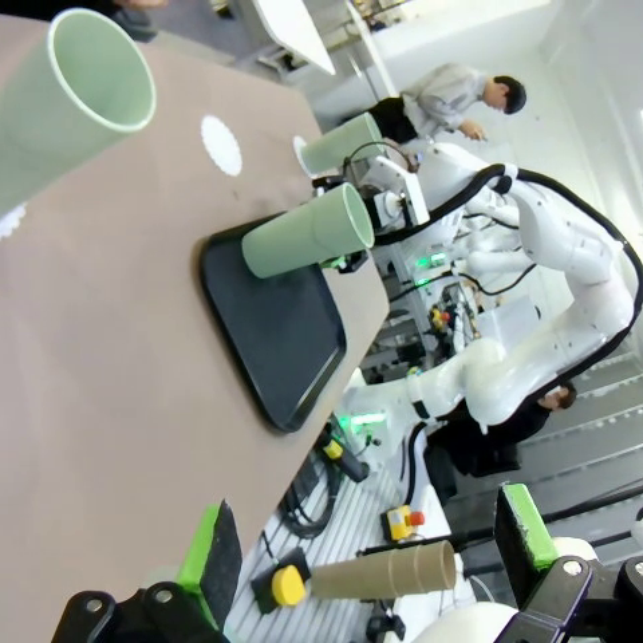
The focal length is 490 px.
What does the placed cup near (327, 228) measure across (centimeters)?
7.2

